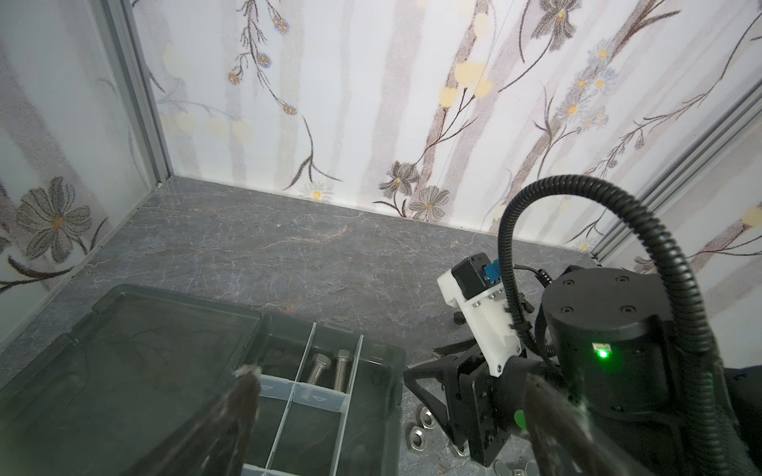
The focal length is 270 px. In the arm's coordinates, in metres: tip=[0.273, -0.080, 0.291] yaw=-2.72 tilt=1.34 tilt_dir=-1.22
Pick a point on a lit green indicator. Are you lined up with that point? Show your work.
Lit green indicator: at (602, 354)
Going straight down, the gripper lands: below the image
Gap right in the image ≈ 0.114 m
Gap up in the image ≈ 0.026 m
Image right, in the arm's axes = (cos(yaw), sin(yaw)) = (cos(-2.72), sin(-2.72)) = (-0.912, -0.409)
Image up, in the arm's axes = (-sin(yaw), cos(yaw)) = (0.409, -0.912)
Move = gap right · image right + gap up · image up = 0.114 · (-0.912, -0.409) + 0.026 · (0.409, -0.912) = (-0.093, -0.070) m
Target = tip + move = (0.273, -0.080) + (-0.093, -0.070) = (0.180, -0.150) m
Length of the move = √((-0.093)² + (-0.070)²) = 0.116 m
Lined up (within 0.02 m)? 0.116 ≥ 0.02, so no
